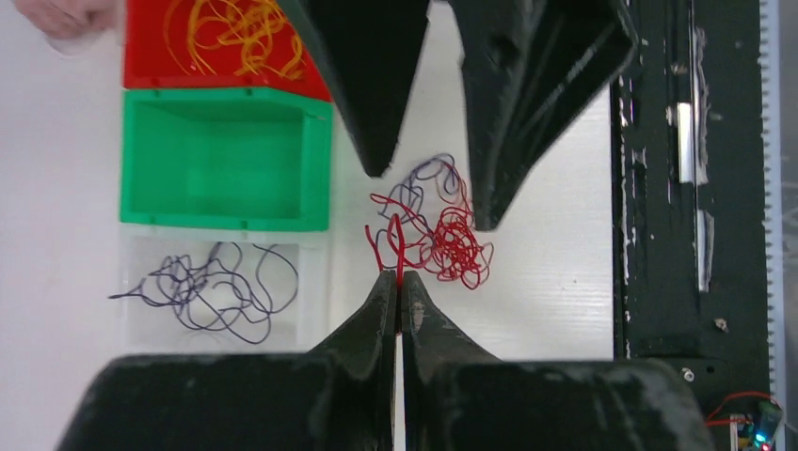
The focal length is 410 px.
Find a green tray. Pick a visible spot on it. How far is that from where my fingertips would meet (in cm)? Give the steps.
Where the fingertips would meet: at (400, 277), depth ≈ 14.9 cm
Green tray: at (225, 147), depth ≈ 42.9 cm
Ahead = object depth - fingertip depth = 42.9 - 14.9 = 28.0 cm
Right of the fingertips ≈ -18.9 cm
Down from the fingertips ≈ -10.2 cm
Total distance = √(ahead² + right² + down²) = √(28.0² + (-18.9)² + (-10.2)²) = 35.3 cm
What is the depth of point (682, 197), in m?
0.360
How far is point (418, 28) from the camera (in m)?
0.168
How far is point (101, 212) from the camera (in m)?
0.457
